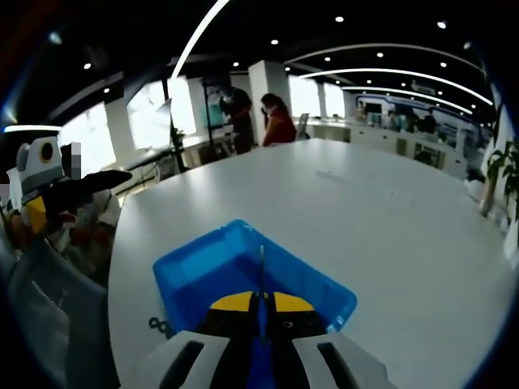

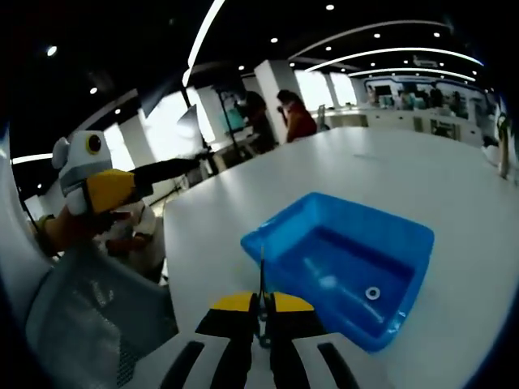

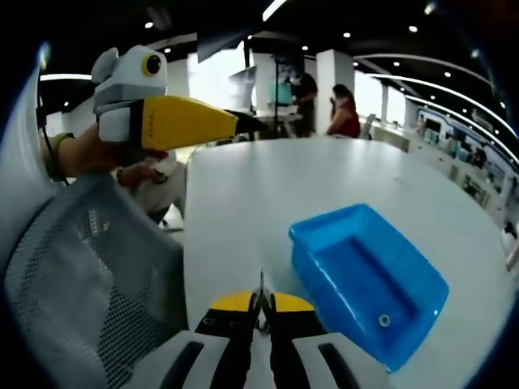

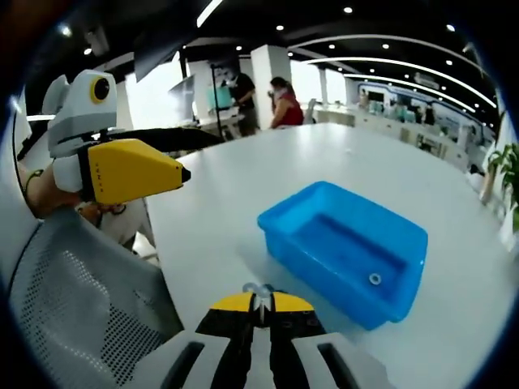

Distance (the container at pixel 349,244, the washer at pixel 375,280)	0.060 m
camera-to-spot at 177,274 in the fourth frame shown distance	0.186 m
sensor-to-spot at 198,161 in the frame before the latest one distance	0.505 m
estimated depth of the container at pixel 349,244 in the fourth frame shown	0.196 m
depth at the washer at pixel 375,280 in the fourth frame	0.147 m
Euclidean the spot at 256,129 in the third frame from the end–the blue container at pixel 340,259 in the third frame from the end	2.386 m
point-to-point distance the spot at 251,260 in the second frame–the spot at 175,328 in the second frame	0.145 m
